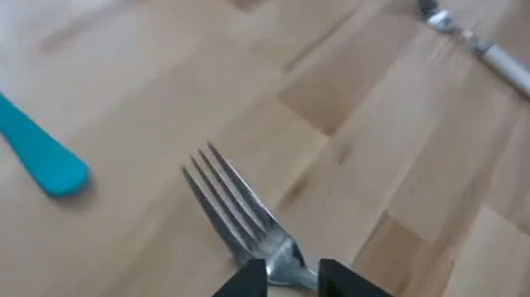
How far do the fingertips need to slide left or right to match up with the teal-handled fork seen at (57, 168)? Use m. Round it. 0.09 m left.
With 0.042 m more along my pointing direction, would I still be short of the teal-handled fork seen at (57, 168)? Yes.
